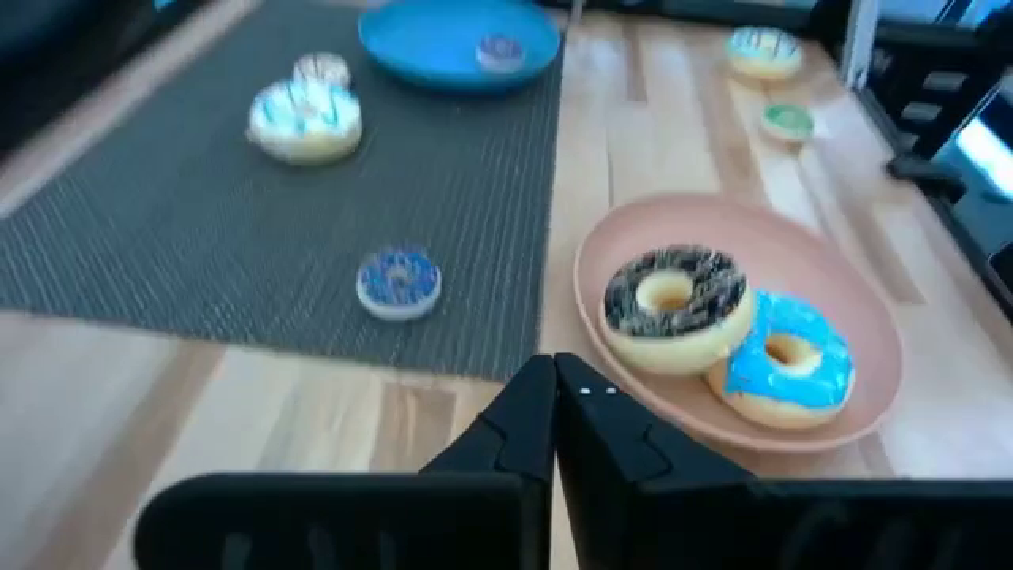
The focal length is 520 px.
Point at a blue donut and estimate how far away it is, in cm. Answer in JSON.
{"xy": [814, 388], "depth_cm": 25.8}
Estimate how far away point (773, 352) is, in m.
0.283
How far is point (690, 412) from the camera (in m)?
0.265
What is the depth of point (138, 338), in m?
0.280
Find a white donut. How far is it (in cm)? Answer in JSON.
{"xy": [304, 127], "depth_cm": 37.9}
